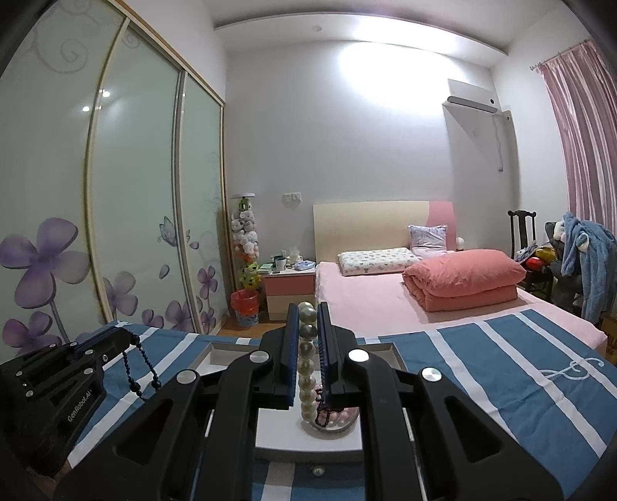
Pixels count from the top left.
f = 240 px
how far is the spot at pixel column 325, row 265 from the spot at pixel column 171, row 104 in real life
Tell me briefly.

That's roughly 1.85 m.

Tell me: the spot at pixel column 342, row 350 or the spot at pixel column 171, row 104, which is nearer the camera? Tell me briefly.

That's the spot at pixel column 342, row 350.

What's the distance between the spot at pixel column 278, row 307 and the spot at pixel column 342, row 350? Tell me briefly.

It's about 2.05 m.

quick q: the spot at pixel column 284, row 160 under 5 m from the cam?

yes

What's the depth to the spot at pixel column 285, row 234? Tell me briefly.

2.31 m or so.

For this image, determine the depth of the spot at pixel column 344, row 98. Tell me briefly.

I'd say 2.07 m.

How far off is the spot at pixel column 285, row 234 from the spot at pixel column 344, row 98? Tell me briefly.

About 1.55 m, straight-line.

